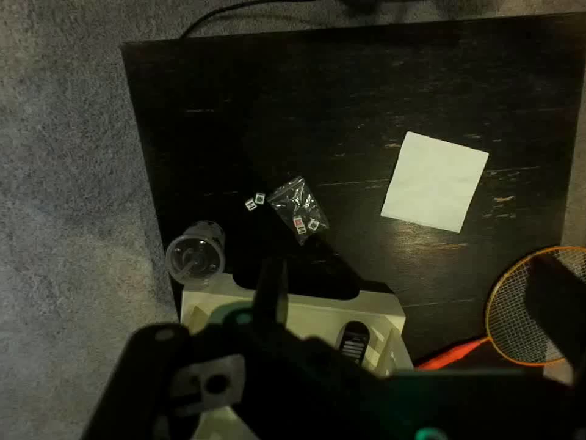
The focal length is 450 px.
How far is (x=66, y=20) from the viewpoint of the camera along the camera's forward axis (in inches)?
46.87

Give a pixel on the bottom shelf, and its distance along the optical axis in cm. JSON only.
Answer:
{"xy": [314, 313], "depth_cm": 82.9}

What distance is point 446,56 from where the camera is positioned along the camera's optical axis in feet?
2.46

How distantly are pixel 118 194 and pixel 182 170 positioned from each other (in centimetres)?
59.9

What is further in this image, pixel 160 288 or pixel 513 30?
pixel 160 288

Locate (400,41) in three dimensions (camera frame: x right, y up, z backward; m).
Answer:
(0.181, 0.301, -0.746)

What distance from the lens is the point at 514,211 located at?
0.84 m

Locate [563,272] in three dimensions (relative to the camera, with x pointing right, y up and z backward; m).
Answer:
(0.085, -0.017, -0.136)

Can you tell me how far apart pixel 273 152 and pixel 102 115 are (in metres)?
0.69

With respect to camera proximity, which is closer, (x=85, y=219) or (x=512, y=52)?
(x=512, y=52)

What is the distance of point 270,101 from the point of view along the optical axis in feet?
2.60

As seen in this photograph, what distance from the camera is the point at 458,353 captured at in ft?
3.07

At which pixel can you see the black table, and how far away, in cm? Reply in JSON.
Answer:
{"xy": [358, 91], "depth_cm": 77.8}

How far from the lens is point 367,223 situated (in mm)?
859

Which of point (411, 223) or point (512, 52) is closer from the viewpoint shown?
point (512, 52)

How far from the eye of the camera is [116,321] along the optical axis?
1503 millimetres

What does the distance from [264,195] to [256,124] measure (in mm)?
131

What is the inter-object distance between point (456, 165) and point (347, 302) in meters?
0.33

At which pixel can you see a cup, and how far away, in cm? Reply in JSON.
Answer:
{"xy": [196, 253], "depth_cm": 73.4}

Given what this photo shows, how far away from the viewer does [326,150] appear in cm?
81.6
